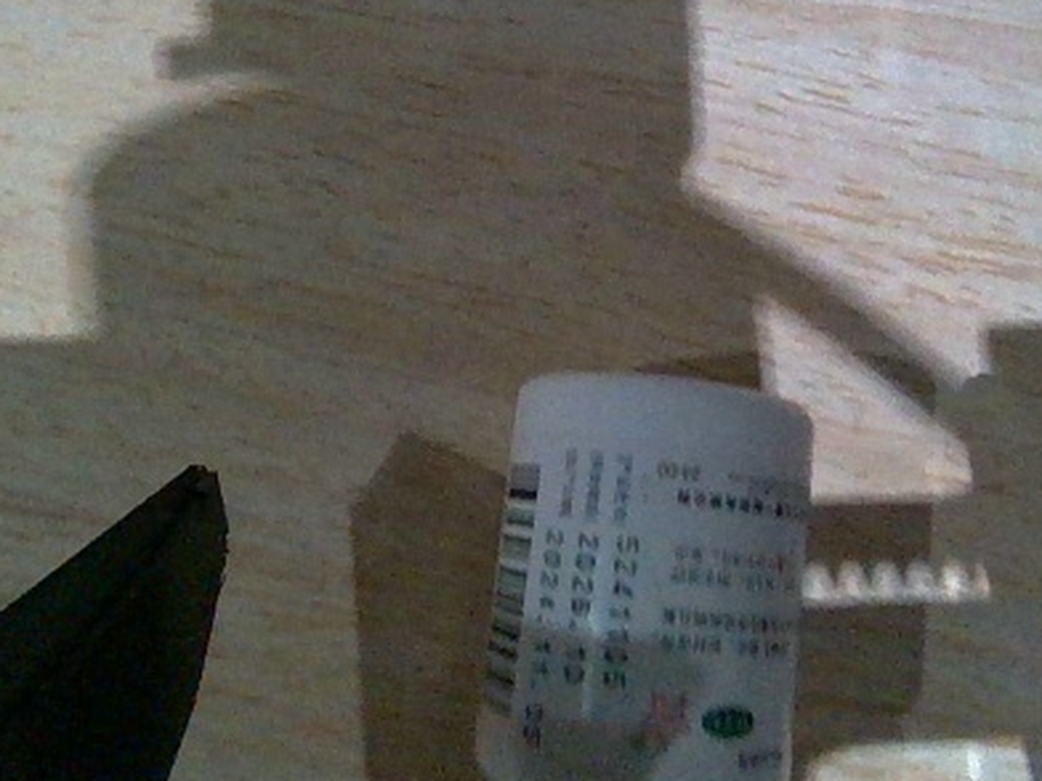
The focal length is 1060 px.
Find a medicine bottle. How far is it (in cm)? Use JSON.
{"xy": [644, 660], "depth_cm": 9.1}
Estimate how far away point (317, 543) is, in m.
0.118
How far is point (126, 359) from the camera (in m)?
0.123
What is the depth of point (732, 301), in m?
0.130
